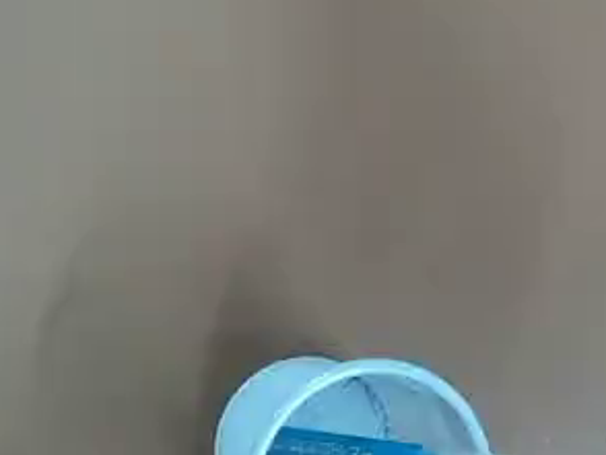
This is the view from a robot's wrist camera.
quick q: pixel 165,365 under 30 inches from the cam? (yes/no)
yes
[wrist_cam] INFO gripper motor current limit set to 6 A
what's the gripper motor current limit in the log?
6 A
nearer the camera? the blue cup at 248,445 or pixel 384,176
the blue cup at 248,445
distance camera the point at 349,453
11.3 inches
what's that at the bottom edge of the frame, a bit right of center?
a pale cup-like container
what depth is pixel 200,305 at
14.0 inches
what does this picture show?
A pale bluish-white cup-like container with something blue inside, at the bottom of the frame against a plain brownish surface.
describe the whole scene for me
Most of the view is a plain, blurry grey-brown surface with soft shadows. At the bottom, a round pale container is partly cut off by the frame, and a blue item with faint light markings is visible inside its opening.
